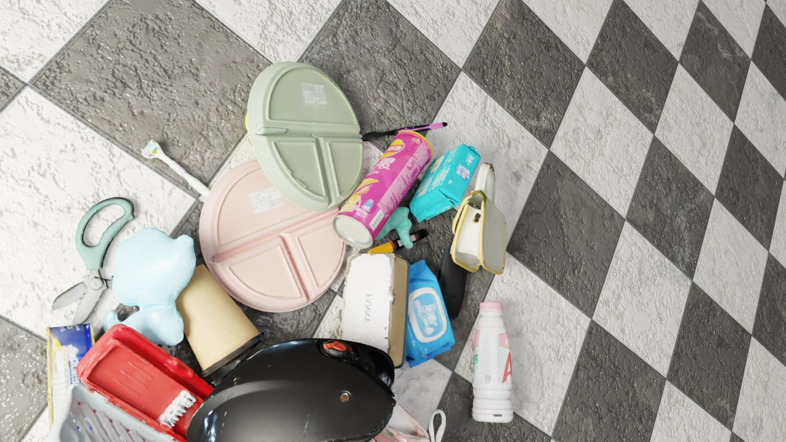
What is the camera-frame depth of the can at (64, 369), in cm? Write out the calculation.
Edge pixels: (51, 326), (51, 426)
Actual size across the view ≈ 11.6 cm
Size in the image = 426 - 326 = 100 px
Focal length ≈ 560 px
Depth = focal length · actual size / size in the image = 560 · 11.6 / 100 = 65.0 cm
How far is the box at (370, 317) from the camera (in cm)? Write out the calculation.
Edge pixels: (400, 257), (395, 367)
Actual size across the view ≈ 16.5 cm
Size in the image = √((400 - 395)² + (367 - 257)²) = 110 px
Depth = focal length · actual size / size in the image = 560 · 16.5 / 110 = 84.0 cm
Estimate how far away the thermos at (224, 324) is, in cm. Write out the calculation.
Edge pixels: (180, 293), (238, 363)
Actual size across the view ≈ 11.9 cm
Size in the image = √((238 - 180)² + (363 - 293)²) = 91 px
Depth = focal length · actual size / size in the image = 560 · 11.9 / 91 = 73.2 cm
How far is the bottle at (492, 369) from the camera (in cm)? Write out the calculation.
Edge pixels: (492, 302), (492, 422)
Actual size across the view ≈ 20.6 cm
Size in the image = 422 - 302 = 120 px
Depth = focal length · actual size / size in the image = 560 · 20.6 / 120 = 96.1 cm
